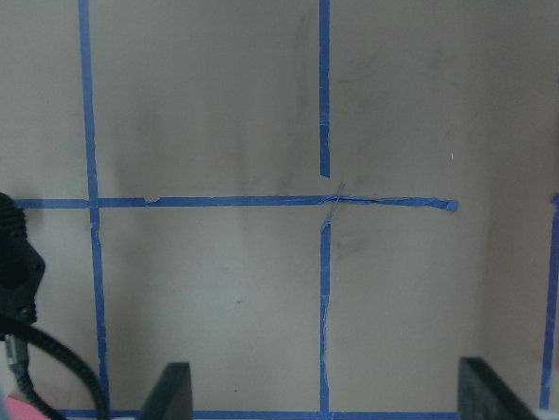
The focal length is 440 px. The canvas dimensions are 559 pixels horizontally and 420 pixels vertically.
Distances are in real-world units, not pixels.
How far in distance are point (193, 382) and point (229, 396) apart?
4.3 cm

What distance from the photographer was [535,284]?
17.68 inches

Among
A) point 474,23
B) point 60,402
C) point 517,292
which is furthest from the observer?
point 60,402

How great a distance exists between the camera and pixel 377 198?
0.448m

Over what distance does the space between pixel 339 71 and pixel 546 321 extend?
0.336 metres

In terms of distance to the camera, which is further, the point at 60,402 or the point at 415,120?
the point at 60,402

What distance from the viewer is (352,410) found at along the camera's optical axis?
0.478m

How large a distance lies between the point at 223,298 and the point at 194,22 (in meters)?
0.282

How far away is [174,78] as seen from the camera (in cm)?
44.4

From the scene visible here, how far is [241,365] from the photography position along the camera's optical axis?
0.479m

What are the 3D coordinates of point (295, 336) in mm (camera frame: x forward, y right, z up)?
(471, 17, -135)

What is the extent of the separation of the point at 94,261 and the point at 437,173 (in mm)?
370

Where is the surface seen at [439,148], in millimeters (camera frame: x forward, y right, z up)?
(438, 160, 62)

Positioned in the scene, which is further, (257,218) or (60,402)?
(60,402)

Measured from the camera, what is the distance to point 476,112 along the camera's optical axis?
0.431 m

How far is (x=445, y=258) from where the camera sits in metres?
0.451

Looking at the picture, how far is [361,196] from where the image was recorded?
1.472 ft

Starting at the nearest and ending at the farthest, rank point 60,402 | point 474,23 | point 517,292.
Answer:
point 474,23 < point 517,292 < point 60,402

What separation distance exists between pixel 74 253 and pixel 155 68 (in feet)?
0.698

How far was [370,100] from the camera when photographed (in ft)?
1.430

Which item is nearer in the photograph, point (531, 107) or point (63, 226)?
point (531, 107)

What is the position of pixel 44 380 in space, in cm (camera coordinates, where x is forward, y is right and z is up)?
(49.5, -26.4, -19.1)

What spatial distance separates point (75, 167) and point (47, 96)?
0.250 feet
